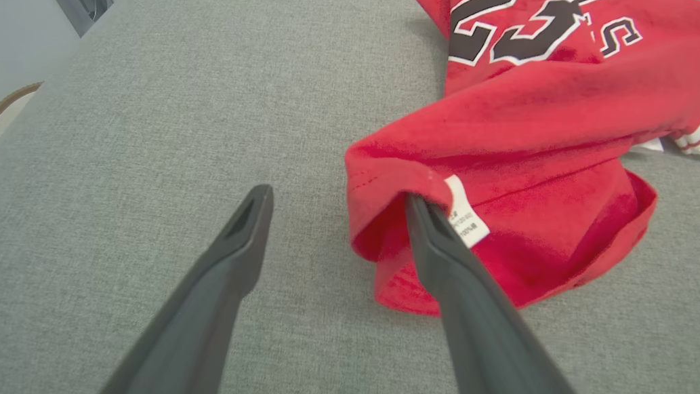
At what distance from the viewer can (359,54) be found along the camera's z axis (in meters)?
0.26

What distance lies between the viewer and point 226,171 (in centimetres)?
20.3

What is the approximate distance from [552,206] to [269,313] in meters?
0.16

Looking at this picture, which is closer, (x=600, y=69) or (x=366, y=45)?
(x=600, y=69)

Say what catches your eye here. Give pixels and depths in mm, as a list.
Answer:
- garment [539,132]: 165 mm

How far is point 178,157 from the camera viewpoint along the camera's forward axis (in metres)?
0.20

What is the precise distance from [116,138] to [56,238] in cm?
7.3

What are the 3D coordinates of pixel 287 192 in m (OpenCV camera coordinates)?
(-0.038, -0.003, 0.200)

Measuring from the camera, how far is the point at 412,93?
24.3cm

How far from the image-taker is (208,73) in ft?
0.79

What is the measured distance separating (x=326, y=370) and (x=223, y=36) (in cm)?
25.9

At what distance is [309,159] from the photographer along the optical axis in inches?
8.30

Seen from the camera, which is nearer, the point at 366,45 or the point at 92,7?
the point at 366,45

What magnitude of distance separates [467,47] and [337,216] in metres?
0.14

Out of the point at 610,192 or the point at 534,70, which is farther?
the point at 610,192

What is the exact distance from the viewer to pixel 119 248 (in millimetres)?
178

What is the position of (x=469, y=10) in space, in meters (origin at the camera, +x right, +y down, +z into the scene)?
(0.082, -0.128, 0.222)

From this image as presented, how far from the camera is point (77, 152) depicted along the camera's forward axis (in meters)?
0.20
